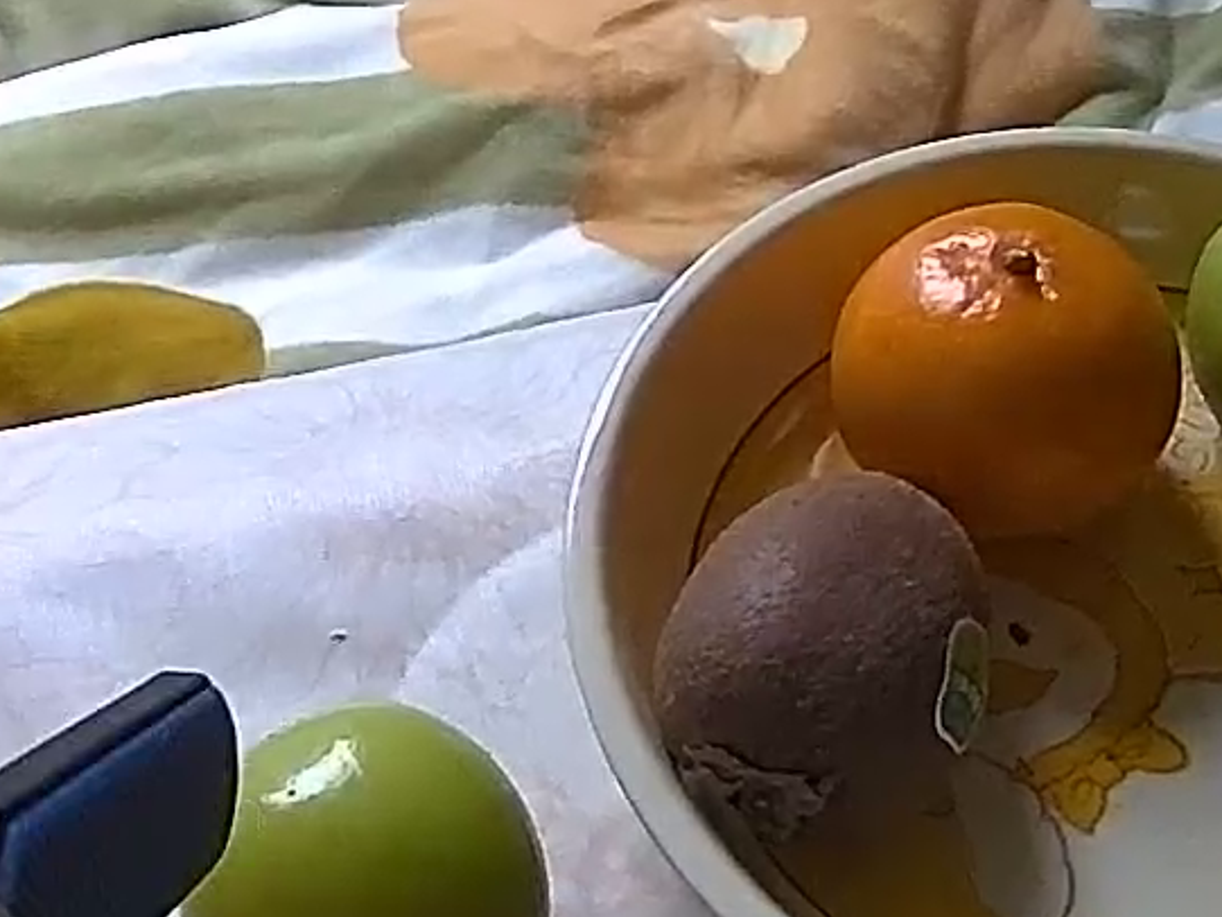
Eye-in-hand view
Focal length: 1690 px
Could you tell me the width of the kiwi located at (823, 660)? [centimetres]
5.5
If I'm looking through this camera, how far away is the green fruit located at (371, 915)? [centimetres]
22.1
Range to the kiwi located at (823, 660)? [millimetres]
246
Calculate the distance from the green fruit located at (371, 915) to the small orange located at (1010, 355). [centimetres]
13.7
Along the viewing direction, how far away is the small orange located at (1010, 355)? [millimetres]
281
